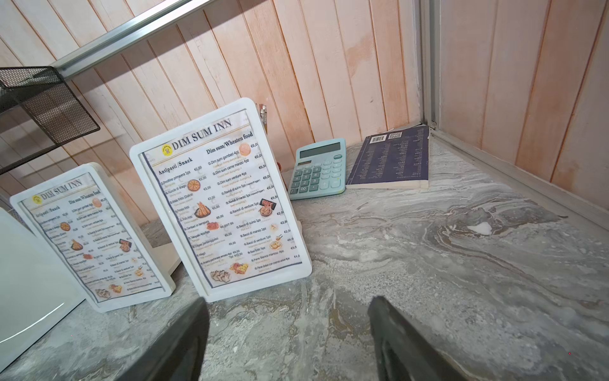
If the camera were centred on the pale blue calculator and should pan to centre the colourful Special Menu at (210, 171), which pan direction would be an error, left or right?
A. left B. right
B
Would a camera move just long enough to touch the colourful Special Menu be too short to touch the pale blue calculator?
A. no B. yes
B
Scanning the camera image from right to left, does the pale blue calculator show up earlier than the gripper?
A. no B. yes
B
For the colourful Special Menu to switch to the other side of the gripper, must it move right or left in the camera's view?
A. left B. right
B
